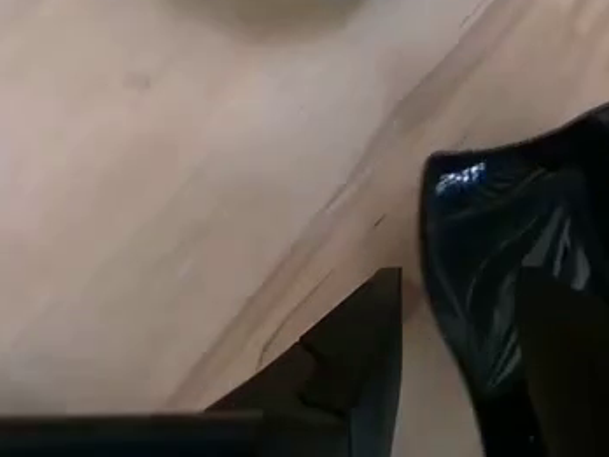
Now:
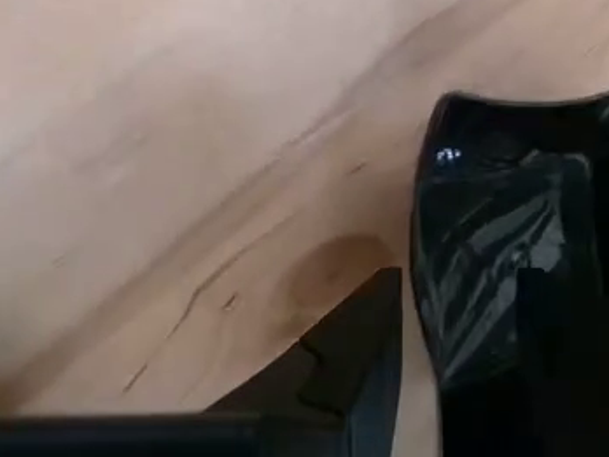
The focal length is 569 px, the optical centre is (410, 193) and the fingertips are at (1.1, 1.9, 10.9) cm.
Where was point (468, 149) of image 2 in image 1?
[463, 191]
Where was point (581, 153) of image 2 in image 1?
[575, 169]
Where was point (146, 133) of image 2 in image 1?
[204, 228]
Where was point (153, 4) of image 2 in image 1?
[191, 126]
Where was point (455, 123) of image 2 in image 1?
[443, 176]
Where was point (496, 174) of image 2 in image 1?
[490, 208]
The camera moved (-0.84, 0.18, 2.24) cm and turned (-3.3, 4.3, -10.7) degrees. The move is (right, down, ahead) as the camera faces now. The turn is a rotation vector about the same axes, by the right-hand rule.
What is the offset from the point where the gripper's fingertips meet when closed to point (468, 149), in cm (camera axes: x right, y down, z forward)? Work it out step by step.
Same point in image 1: (463, 191)
Lens distortion: small
With the camera's turn undone = (463, 191) rotated by (3.3, -4.3, 10.7) degrees = (423, 164)
Shift in x = 423 - 468 = -45 px
Pixels from centre = 423 - 410 = 13 px
Depth = (focal length * move right - pixels from centre * move ahead) / shift = (569 * (-0.84) - 13 * 2.24) / (-45) = (-477.96 - 29.12) / (-45) = -507.08 / (-45) = 11.3 cm
Right of the camera = (x - centre x) * depth / focal length = (468 - 410) * 11.3 / 569 = 1.2 cm
Down from the camera = (y - centre y) * depth / focal length = (149 - 193) * 11.3 / 569 = -0.9 cm
Offset = (right, down, depth) - fingertips = (1.2, -0.9, 11.3) - (1.1, 1.9, 10.9) = (0.1, -2.8, 0.4) cm
Between the fingers? no
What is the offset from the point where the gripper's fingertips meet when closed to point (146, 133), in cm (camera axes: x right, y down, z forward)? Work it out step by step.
Same point in image 1: (204, 228)
Lens distortion: small
With the camera's turn undone = (204, 228) rotated by (3.3, -4.3, 10.7) degrees = (155, 152)
Shift in y = 152 - 133 = 19 px
Pixels from centre = 152 - 193 = -41 px
Depth = (focal length * move down - pixels from centre * move ahead) / shift = (569 * 0.18 - (-41) * 2.24) / 19 = (102.42 - (-91.84)) / 19 = 194.26 / 19 = 10.2 cm
Right of the camera = (x - centre x) * depth / focal length = (146 - 410) * 10.2 / 569 = -4.7 cm
Down from the camera = (y - centre y) * depth / focal length = (133 - 193) * 10.2 / 569 = -1.1 cm
Offset = (right, down, depth) - fingertips = (-4.7, -1.1, 10.2) - (1.1, 1.9, 10.9) = (-5.8, -3.0, -0.7) cm
Between the fingers? no
